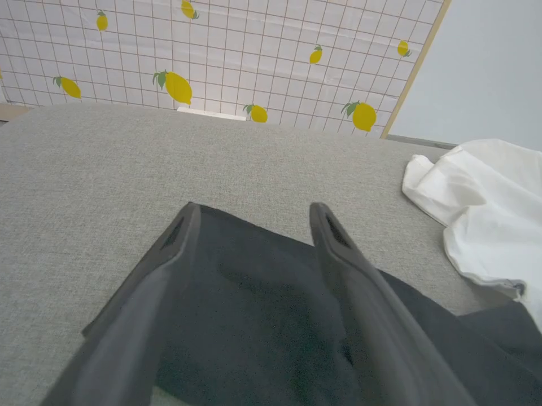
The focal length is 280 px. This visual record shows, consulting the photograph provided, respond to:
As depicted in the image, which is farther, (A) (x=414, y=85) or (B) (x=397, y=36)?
(A) (x=414, y=85)

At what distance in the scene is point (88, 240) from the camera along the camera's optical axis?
0.180 metres

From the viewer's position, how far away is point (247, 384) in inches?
5.37

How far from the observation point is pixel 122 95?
2.653ft

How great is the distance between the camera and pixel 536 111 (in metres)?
1.143

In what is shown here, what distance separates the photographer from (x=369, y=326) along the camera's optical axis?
0.067 m

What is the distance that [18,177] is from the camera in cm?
21.7

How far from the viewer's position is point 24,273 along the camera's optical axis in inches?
6.10

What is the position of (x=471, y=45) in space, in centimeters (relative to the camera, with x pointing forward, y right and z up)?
(96.0, 68.5, 54.0)

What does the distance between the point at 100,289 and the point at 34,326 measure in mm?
37

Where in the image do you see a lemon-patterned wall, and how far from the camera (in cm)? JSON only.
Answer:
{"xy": [199, 50], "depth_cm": 74.3}

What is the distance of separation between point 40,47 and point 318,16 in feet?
2.583

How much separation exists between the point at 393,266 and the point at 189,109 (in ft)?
2.651

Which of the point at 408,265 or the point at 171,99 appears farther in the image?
the point at 171,99

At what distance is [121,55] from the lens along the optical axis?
732 mm

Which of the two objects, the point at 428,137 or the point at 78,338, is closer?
the point at 78,338

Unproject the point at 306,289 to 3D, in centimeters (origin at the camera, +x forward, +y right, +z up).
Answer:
(17.5, 2.1, -5.3)

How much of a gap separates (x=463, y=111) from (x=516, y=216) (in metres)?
1.087
